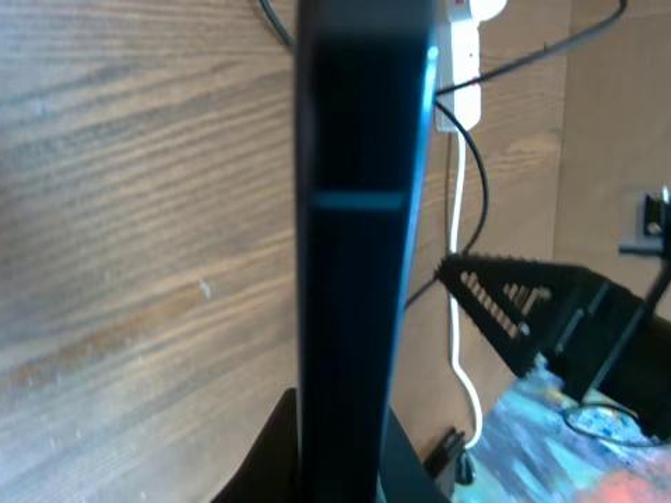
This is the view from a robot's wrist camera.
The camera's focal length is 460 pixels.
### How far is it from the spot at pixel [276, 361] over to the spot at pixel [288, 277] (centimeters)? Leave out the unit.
6.7

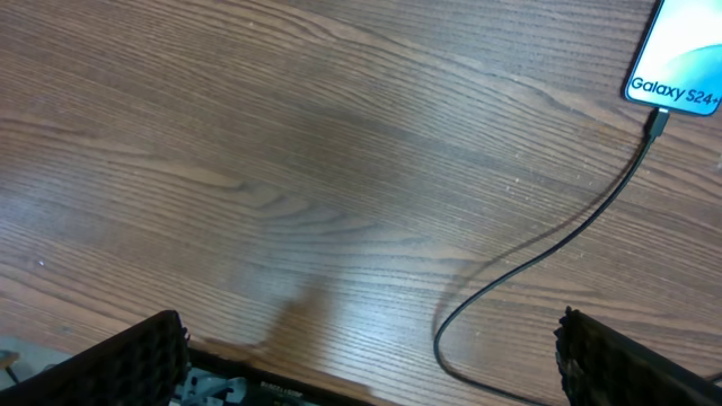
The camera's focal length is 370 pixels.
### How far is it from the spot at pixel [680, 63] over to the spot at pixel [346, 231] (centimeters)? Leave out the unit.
31.2

